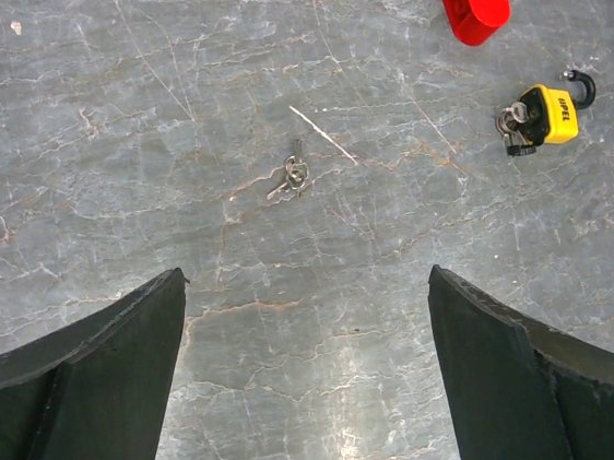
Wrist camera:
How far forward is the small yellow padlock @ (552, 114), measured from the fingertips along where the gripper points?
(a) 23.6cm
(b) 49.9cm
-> a
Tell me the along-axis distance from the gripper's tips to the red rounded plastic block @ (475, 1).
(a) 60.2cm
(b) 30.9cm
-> b
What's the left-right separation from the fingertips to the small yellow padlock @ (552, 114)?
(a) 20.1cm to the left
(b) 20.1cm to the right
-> b
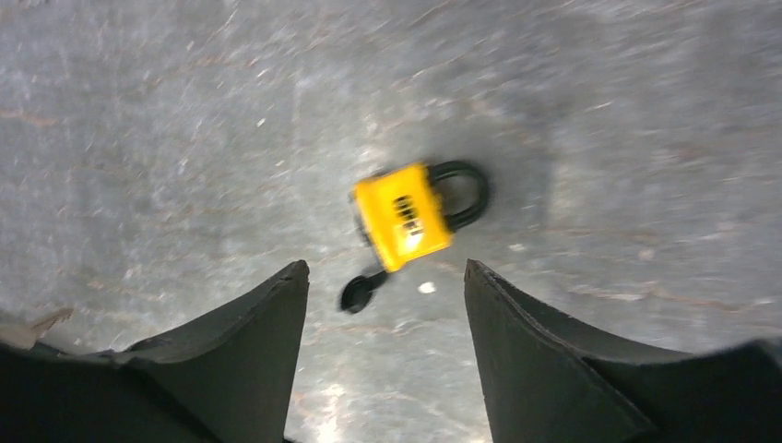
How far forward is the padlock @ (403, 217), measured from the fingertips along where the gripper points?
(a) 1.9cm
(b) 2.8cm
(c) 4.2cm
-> c
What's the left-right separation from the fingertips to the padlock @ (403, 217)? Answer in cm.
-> 0.8cm to the right
